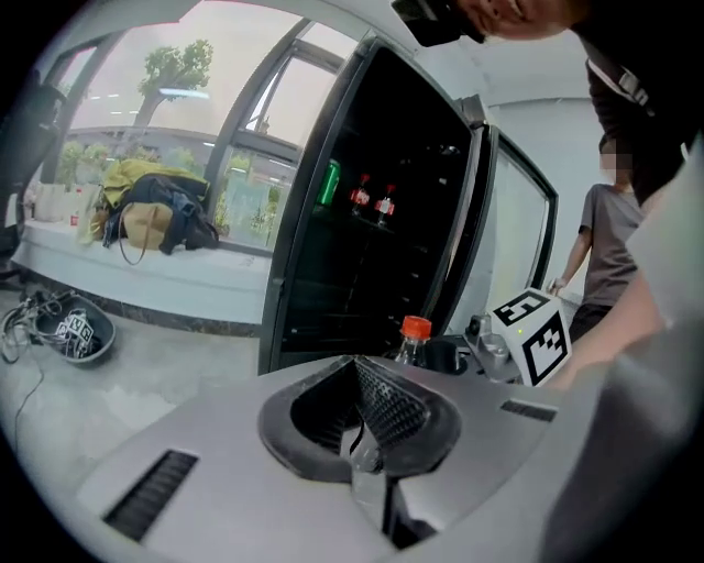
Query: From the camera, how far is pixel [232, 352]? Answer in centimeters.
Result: approximately 66.4 centimeters
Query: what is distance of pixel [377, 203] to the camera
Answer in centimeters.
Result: approximately 45.8 centimeters
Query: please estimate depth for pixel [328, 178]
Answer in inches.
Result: approximately 12.7 inches
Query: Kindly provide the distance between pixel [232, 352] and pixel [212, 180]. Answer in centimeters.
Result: approximately 90.7 centimeters
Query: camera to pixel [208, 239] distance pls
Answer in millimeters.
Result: approximately 685 millimeters
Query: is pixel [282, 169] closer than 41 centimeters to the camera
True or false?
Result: false
